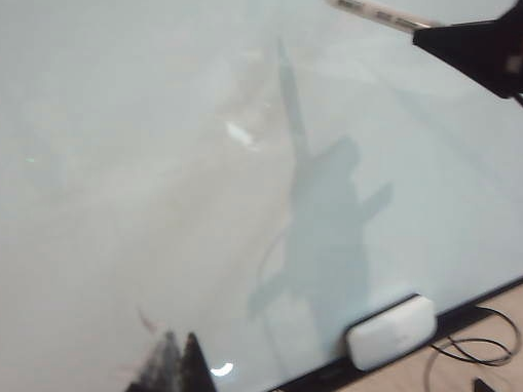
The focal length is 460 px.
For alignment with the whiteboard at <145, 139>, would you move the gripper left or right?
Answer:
left
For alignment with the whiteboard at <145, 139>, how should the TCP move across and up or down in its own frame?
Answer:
left by 69 millimetres, down by 115 millimetres
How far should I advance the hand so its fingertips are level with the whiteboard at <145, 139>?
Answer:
333 millimetres
